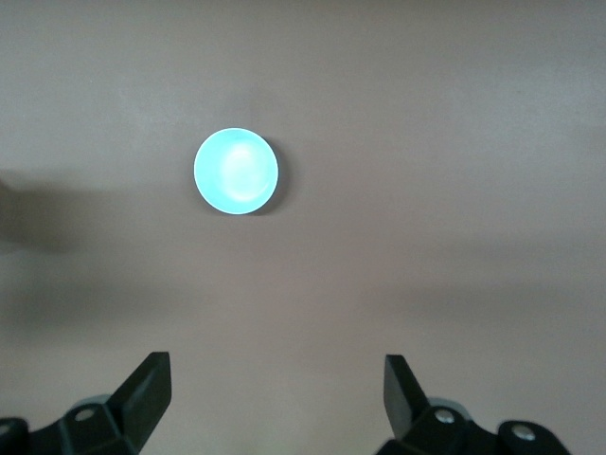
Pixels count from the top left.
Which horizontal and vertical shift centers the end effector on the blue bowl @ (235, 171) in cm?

9.0 centimetres to the left / 10.1 centimetres up

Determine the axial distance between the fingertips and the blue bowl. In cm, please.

39.9 centimetres

